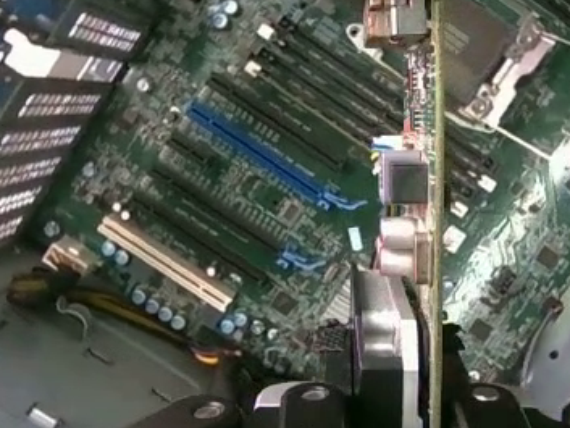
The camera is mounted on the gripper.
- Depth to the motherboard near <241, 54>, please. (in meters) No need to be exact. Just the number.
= 0.36
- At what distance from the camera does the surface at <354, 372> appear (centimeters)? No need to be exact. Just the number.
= 13
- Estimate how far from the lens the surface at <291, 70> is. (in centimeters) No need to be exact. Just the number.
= 36
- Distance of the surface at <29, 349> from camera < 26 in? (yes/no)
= yes
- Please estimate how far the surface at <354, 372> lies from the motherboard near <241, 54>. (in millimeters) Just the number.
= 267
